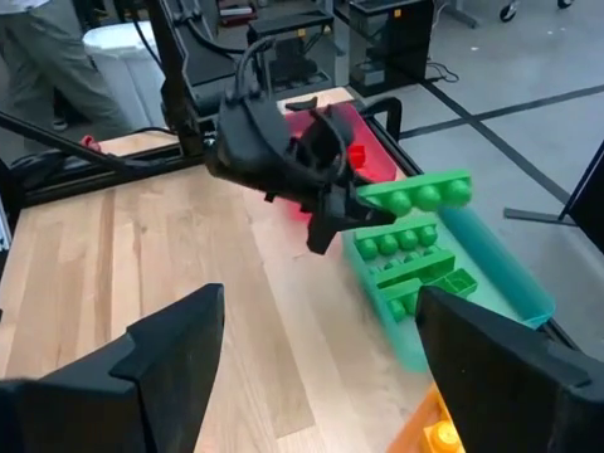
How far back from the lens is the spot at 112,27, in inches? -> 84.7 inches
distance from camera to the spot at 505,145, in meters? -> 2.166 meters
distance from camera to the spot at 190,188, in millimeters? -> 780 millimeters
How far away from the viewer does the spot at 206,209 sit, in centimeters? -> 73.2 centimeters
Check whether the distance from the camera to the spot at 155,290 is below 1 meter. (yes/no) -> Yes
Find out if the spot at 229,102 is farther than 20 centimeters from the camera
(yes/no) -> Yes
